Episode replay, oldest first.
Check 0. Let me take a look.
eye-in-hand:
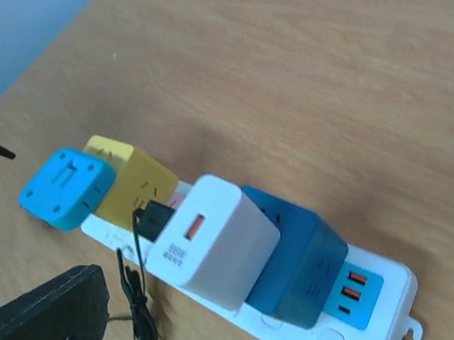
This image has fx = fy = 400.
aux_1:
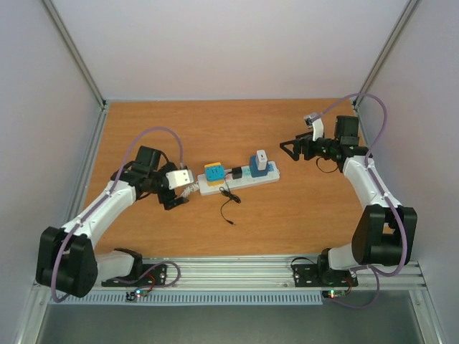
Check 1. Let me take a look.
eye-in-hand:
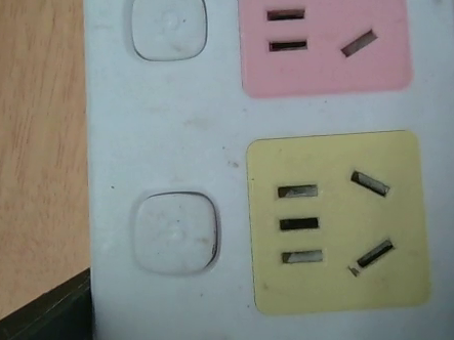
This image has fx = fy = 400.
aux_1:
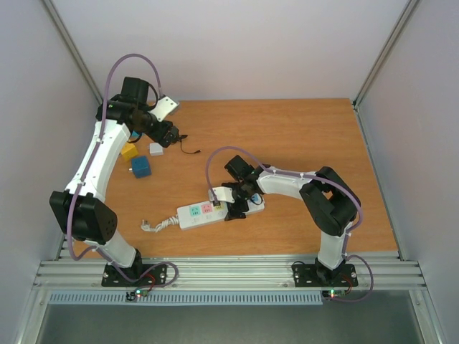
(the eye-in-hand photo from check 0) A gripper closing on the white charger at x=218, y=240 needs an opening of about 5.4 centimeters.
